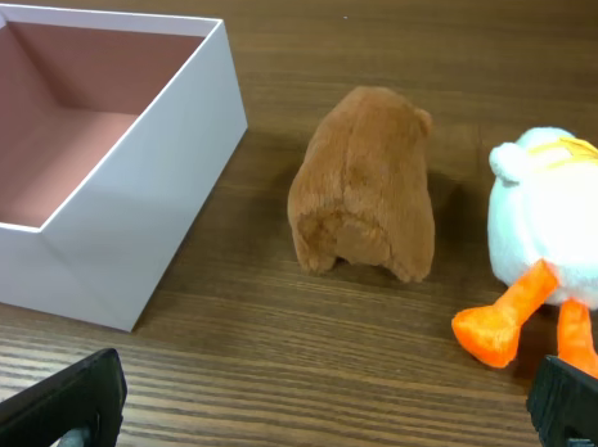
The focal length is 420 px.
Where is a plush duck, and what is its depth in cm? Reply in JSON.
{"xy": [588, 224], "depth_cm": 19.4}
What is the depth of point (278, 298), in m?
0.248
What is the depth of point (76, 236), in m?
0.183
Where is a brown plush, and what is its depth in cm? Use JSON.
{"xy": [359, 211], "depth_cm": 20.5}
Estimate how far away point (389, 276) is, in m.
0.256
